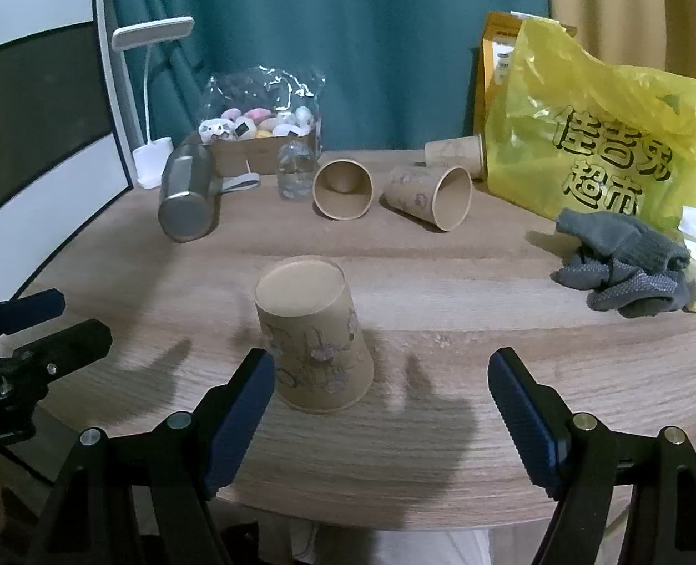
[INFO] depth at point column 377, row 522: 153 mm
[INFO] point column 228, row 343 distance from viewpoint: 266 mm
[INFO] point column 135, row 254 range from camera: 390 mm
